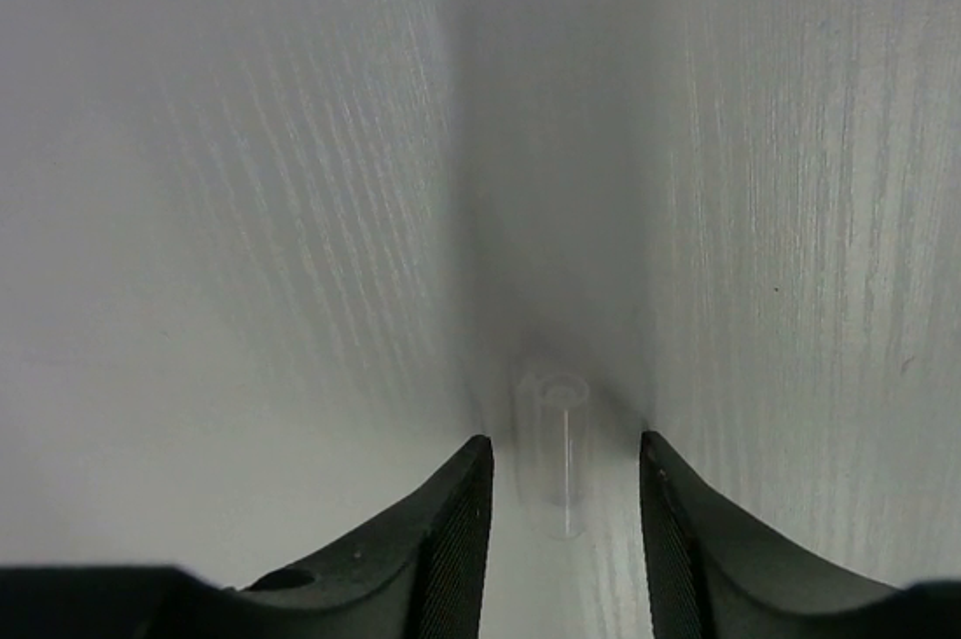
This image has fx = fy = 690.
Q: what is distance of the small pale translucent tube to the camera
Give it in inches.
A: About 5.7 inches.
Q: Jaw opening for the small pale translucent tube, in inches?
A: Something like 0.6 inches.
